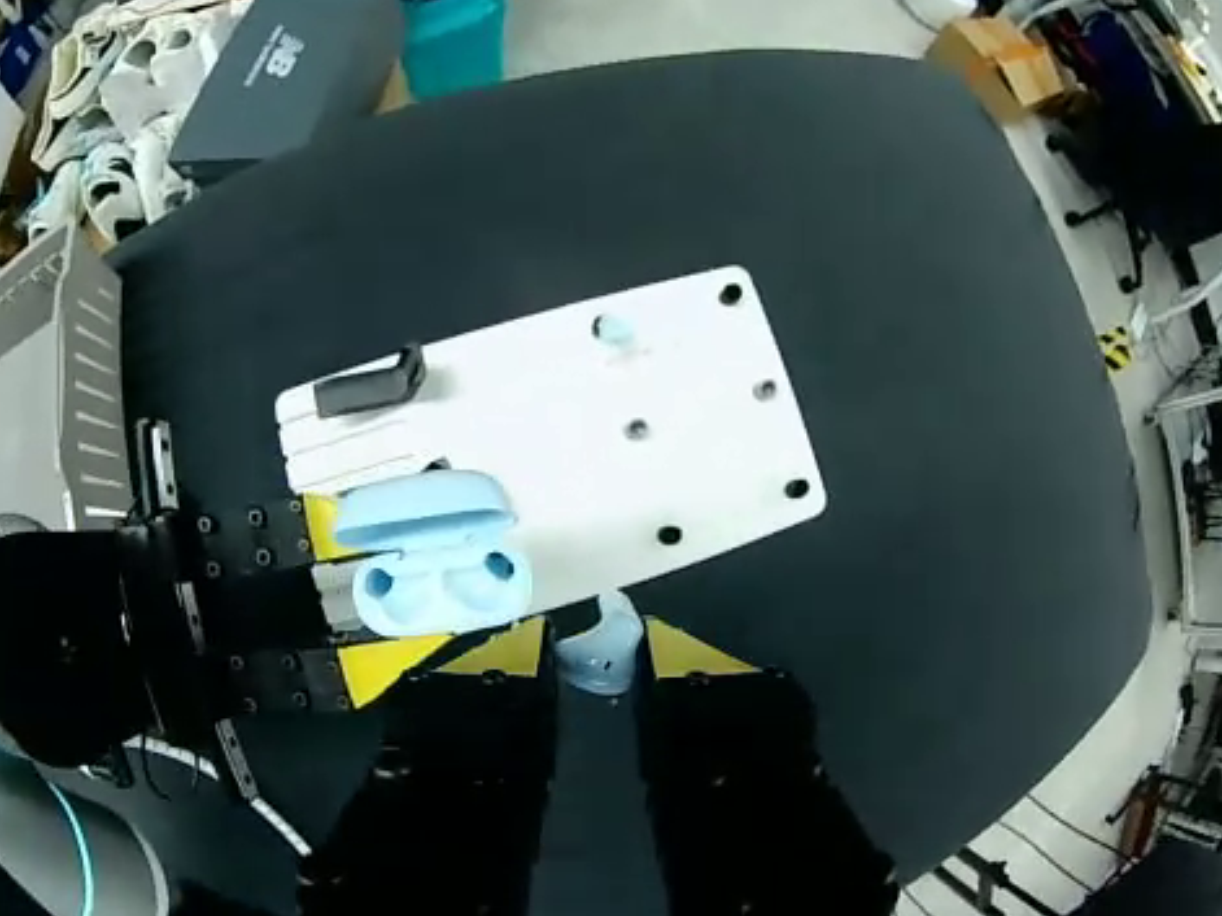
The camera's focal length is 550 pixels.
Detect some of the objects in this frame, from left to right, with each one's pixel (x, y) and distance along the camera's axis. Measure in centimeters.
- black plastic clip: [354, 393], 26.7 cm
- white plastic board: [647, 432], 30.1 cm

